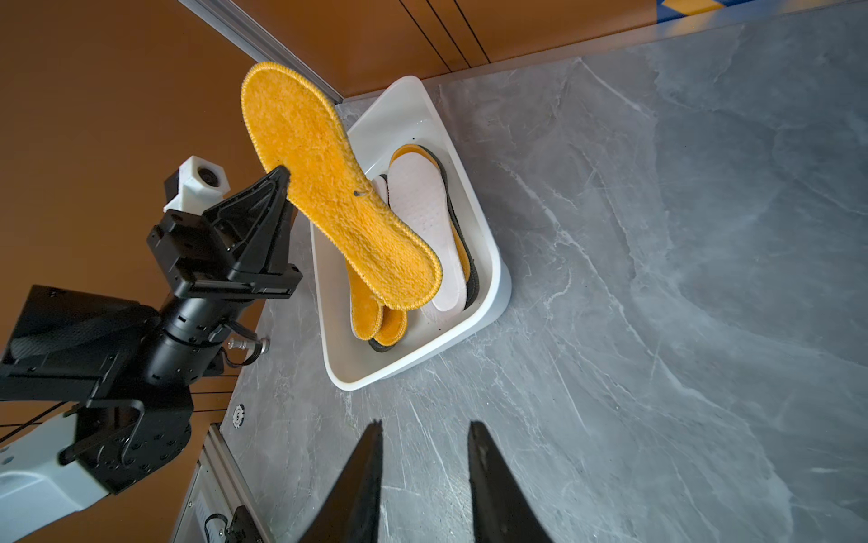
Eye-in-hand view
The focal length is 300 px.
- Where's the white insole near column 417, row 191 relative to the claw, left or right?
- Relative to my fingers, the white insole near column 417, row 191 is on my left.
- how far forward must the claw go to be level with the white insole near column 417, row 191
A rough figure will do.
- Measured along the approach axis, the fingertips are short of the white insole near column 417, row 191 by 34 cm.
